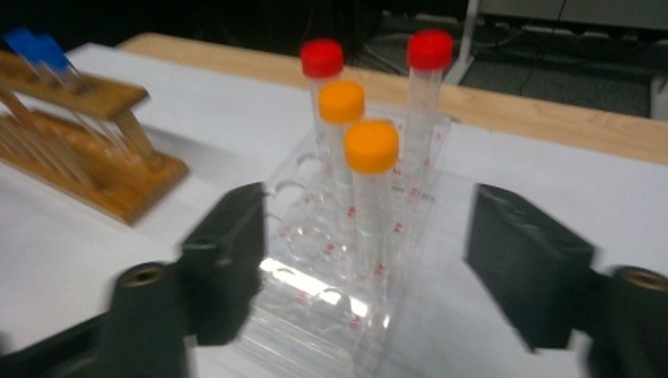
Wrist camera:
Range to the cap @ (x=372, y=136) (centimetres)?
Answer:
12.6cm from the camera.
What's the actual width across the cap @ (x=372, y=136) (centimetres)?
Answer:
I'd say 1.9cm.
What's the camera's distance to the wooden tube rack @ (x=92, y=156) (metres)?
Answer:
Around 0.311m.
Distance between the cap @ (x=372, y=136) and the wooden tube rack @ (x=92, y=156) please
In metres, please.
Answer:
It's about 0.299m.
